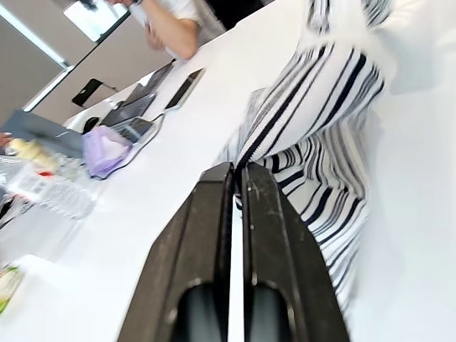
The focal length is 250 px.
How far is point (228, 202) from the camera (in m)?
0.070
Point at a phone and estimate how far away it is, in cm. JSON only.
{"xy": [175, 103], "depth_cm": 62.0}
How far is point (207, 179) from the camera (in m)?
0.077
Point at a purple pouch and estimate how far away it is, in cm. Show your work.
Position in the image: (106, 148)
Opposite edges: (88, 169), (115, 131)
Span in the image = sqrt((115 - 88)^2 + (169 - 131)^2) = 47 px
True span: about 10.3 cm
Depth = focal length * true span / span in the image = 250 * 10.3 / 47 = 54.8 cm
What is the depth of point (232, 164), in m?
0.090
